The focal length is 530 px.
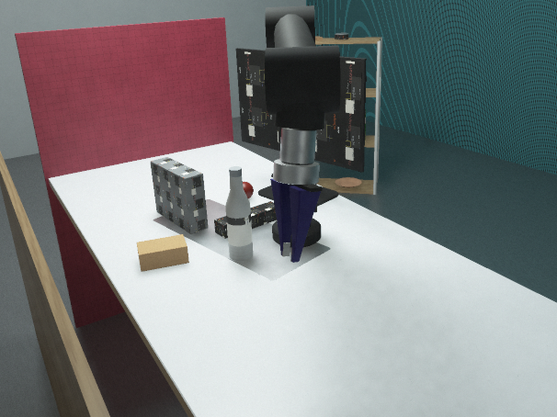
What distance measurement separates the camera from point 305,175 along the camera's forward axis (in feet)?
2.60

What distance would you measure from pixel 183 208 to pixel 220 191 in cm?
30.6

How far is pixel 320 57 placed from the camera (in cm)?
74.2

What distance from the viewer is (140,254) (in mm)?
1258

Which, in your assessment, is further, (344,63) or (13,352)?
(13,352)

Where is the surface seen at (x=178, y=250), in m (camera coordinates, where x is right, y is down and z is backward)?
(-0.242, 0.101, -1.285)

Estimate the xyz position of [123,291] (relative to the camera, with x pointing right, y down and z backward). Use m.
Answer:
(-0.349, 0.187, -1.199)

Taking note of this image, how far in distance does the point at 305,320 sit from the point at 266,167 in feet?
3.10

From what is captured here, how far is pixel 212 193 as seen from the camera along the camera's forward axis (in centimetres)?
172.4

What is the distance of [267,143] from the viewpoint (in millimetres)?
1701

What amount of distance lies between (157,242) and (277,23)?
0.60 m

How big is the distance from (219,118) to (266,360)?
141.1cm

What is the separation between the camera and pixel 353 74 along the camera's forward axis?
1.38 meters

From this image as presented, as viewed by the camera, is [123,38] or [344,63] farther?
[123,38]

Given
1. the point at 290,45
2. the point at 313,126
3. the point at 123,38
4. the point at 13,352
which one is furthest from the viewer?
the point at 13,352

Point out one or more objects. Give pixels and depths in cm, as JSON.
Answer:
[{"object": "box", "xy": [163, 253], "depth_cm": 127.5}, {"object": "bottle", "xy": [238, 218], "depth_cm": 126.0}]

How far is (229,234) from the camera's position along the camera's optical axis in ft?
4.24

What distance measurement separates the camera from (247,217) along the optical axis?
4.172 ft
